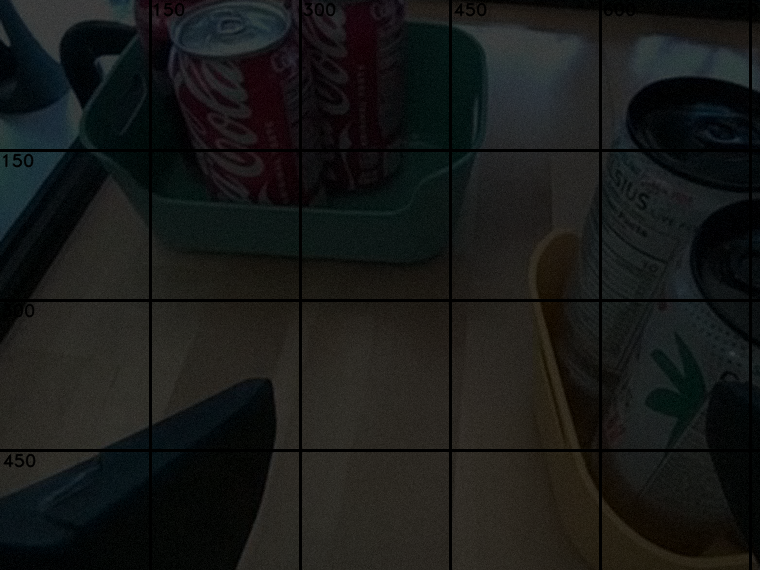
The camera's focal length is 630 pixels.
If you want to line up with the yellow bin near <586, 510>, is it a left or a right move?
Right, I think.
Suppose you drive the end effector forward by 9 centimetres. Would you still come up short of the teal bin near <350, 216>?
yes
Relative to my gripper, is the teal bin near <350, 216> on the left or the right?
The teal bin near <350, 216>? left.
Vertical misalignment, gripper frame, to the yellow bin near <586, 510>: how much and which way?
Jog 9.0 centimetres down.
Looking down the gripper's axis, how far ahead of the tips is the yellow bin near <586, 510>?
8.7 centimetres more.
